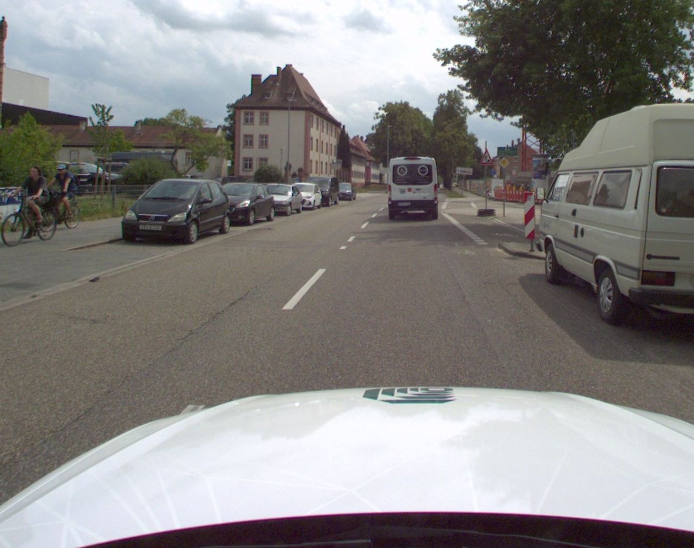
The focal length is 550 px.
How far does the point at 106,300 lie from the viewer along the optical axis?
7.78m

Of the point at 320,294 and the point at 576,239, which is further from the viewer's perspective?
the point at 320,294

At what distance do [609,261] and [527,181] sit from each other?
49.8 metres

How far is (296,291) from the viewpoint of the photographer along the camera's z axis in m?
8.02

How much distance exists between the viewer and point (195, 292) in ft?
26.8

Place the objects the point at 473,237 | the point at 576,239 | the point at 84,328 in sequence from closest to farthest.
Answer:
the point at 84,328, the point at 576,239, the point at 473,237

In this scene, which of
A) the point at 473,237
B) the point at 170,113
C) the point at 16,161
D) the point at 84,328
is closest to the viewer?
the point at 84,328

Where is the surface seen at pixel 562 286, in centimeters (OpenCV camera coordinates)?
(328, 18, 819)

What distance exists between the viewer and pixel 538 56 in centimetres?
1697

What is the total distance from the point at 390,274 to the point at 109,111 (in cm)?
1997

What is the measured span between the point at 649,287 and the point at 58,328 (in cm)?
615

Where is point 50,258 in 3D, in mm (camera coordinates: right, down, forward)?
(-5562, -379, 11190)

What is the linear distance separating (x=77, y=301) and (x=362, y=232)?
33.1 feet

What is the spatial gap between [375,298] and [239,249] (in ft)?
20.8

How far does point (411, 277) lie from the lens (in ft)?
29.1

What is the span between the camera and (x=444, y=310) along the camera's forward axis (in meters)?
6.64

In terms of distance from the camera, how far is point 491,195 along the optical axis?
172 feet

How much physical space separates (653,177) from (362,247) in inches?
324

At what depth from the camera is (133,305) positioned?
7.44 m

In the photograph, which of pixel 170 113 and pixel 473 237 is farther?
pixel 170 113

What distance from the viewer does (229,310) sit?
23.2ft

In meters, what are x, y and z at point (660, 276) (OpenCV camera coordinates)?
(2.84, 0.03, 4.79)
